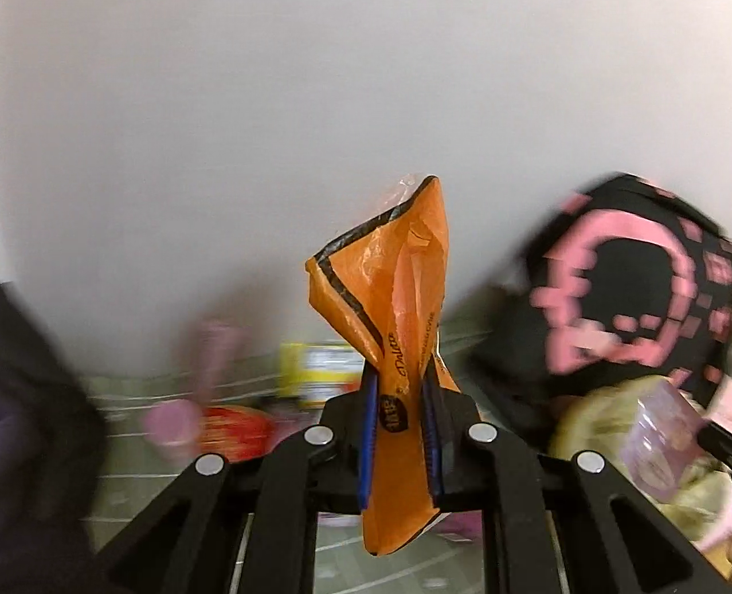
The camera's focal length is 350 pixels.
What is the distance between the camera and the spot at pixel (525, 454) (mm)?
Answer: approx. 66 mm
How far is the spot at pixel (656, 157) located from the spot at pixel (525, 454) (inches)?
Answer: approx. 20 in
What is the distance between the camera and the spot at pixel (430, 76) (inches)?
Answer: approx. 9 in
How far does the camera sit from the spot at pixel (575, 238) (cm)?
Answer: approx. 31 cm
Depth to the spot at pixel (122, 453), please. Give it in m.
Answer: approx. 0.27 m
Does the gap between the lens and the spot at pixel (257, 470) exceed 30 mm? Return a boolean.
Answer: true
